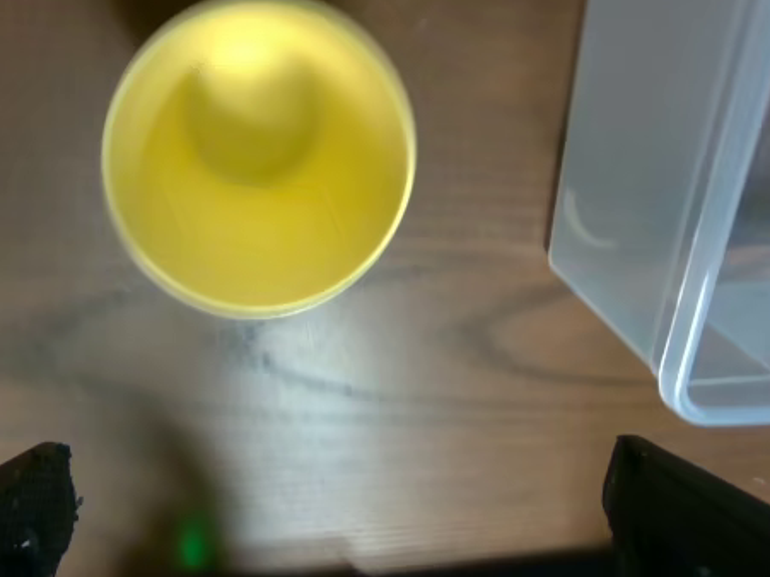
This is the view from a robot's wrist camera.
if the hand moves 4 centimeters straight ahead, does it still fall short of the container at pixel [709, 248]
yes
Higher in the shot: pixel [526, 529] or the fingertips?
the fingertips
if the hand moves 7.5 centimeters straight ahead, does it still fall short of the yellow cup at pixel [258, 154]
yes
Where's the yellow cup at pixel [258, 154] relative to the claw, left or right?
left
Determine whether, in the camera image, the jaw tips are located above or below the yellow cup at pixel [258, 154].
below
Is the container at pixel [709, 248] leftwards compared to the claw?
no
